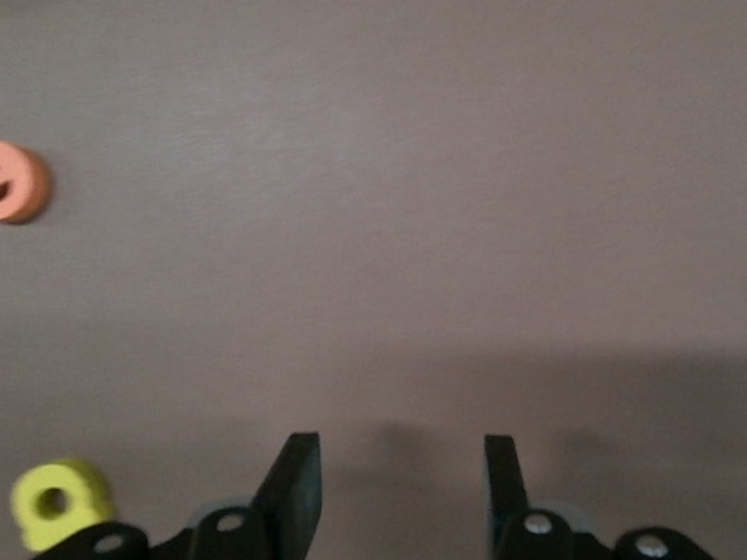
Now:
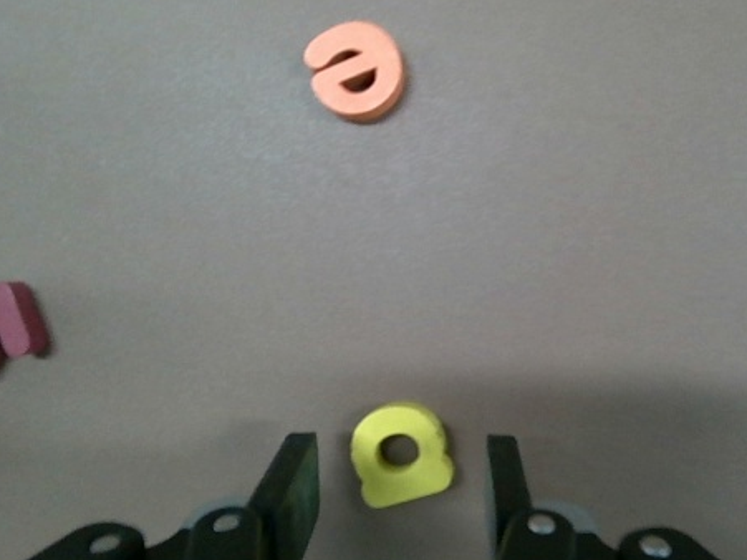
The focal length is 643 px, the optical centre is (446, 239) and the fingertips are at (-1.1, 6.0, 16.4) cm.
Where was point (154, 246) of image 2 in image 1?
out of view
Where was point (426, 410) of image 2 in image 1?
[81, 464]
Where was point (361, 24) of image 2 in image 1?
out of view
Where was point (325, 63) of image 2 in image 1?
out of view
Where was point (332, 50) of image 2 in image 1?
out of view
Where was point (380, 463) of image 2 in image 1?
[35, 515]
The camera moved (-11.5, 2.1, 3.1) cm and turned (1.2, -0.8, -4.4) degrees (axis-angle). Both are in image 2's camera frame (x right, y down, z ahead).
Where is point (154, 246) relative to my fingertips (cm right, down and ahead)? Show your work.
Match in image 1: out of view, so can't triangulate
Depth by eye ≈ 18.3 cm
Right of the camera = (x − centre x) × depth ÷ focal length = (154 − 446) × 18.3 ÷ 643 = -8.3 cm
Down from the camera = (y − centre y) × depth ÷ focal length = (246 − 239) × 18.3 ÷ 643 = 0.2 cm
From the fingertips = (right, down, depth) − fingertips = (-8.3, 0.2, 18.3) − (-1.1, 6.0, 16.4) = (-7.2, -5.8, 1.9) cm
Would closing now pinch that exact spot? no
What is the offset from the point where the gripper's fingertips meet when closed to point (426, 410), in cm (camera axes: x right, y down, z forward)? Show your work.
Match in image 1: (81, 464)
Lens distortion: small
Corrected for the turn = (81, 464) rotated by (-1.2, 0.8, 4.4) degrees = (74, 449)
Parallax in x = 74 − 426 = -352 px
Pixels from centre = 74 − 446 = -372 px
Depth = (focal length × move right − pixels from centre × move ahead) ÷ parallax = (643 × (-11.5) − (-372) × 3.1) ÷ (-352) = (-7394.5 − (-1153.2)) ÷ (-352) = -6241.3 ÷ (-352) = 17.7 cm
Right of the camera = (x − centre x) × depth ÷ focal length = (426 − 446) × 17.7 ÷ 643 = -0.6 cm
Down from the camera = (y − centre y) × depth ÷ focal length = (410 − 239) × 17.7 ÷ 643 = 4.7 cm
From the fingertips = (right, down, depth) − fingertips = (-0.6, 4.7, 17.7) − (-1.1, 6.0, 16.4) = (0.5, -1.3, 1.3) cm
Would closing now pinch that exact spot? maybe
